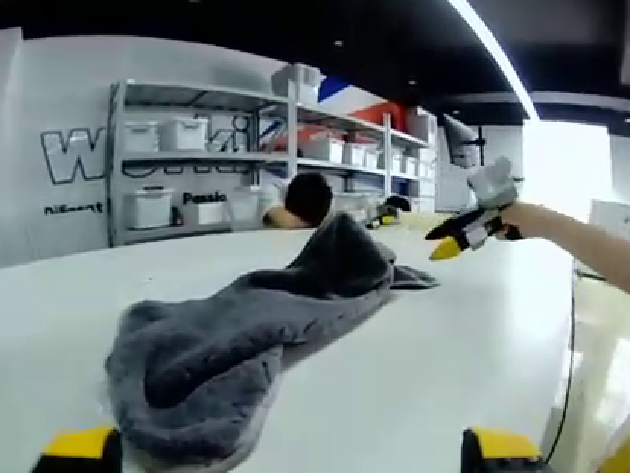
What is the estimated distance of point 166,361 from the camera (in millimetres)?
201

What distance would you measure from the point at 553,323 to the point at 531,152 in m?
6.090

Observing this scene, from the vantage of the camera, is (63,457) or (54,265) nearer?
(63,457)

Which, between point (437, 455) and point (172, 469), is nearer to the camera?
point (172, 469)

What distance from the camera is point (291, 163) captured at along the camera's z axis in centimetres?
289.0

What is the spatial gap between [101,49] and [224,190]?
1851 mm

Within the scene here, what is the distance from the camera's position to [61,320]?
1.124 ft

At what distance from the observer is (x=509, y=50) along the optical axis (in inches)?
121.71

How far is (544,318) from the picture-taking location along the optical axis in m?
0.376

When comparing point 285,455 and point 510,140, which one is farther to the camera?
point 510,140

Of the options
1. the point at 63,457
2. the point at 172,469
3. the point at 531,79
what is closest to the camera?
the point at 63,457

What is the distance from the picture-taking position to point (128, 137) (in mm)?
2010

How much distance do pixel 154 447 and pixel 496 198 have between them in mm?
511

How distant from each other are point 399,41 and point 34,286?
4.235 metres

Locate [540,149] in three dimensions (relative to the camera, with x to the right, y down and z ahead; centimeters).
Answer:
(414.9, -179.5, 473.9)

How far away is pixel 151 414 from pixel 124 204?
239.4 cm

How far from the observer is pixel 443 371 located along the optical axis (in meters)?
0.253

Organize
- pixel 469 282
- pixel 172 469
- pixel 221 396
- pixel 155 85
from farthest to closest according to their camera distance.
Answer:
pixel 155 85
pixel 469 282
pixel 221 396
pixel 172 469

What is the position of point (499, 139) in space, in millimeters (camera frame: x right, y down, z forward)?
(3487, -1990, 5219)

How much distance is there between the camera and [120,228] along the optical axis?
2.077 metres

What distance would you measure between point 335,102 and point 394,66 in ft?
3.505

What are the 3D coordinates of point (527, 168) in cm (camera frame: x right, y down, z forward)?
(390.6, -143.1, 494.1)

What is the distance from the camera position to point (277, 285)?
1.284 ft
